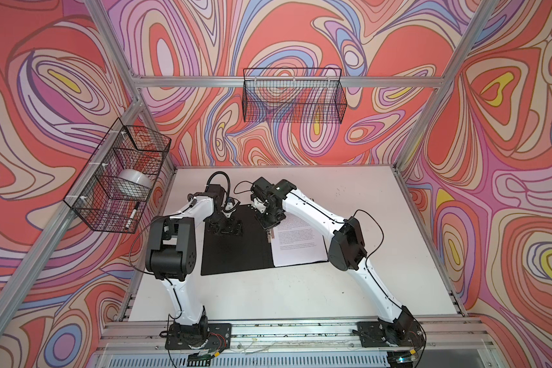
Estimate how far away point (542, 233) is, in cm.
59.3
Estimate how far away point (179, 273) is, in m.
0.514
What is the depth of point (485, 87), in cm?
76.0
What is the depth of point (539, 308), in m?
0.603
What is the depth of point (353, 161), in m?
1.273
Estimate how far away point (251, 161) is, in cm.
125.8
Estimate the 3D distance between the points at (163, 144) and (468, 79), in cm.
112.7
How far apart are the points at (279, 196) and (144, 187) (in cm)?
41.4
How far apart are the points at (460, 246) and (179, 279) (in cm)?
94.6
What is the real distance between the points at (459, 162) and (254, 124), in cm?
82.6
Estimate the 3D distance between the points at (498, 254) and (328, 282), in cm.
52.1
